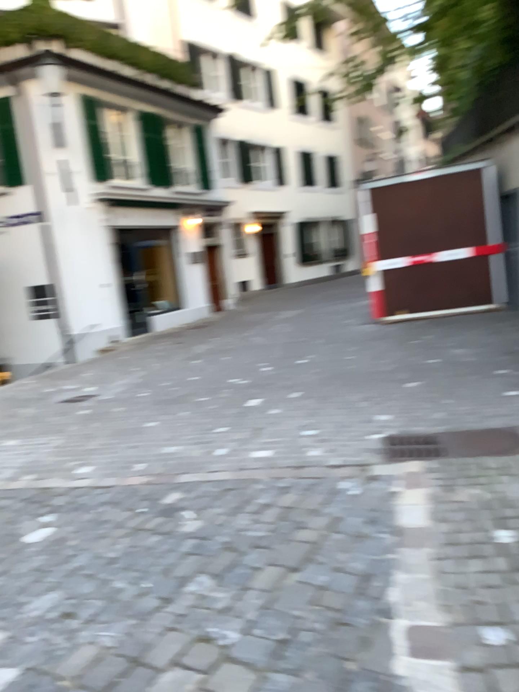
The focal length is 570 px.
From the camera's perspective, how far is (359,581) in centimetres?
242

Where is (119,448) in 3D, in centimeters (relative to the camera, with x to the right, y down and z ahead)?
(-115, 91, 470)

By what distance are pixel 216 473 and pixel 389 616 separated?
1931 millimetres

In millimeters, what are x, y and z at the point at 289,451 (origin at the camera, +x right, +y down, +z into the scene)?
(226, 826, 4168)

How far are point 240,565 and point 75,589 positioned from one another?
764mm

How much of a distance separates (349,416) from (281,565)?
2280mm

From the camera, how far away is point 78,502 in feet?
12.1

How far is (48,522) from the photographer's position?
136 inches

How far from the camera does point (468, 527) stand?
2756mm

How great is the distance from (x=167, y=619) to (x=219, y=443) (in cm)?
227

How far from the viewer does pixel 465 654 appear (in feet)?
6.33

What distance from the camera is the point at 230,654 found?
6.76ft

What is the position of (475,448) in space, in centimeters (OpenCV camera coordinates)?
(144, 73, 377)

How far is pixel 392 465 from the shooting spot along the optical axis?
3678 millimetres

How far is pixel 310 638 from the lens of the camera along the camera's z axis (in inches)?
82.6

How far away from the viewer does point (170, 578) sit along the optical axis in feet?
8.56
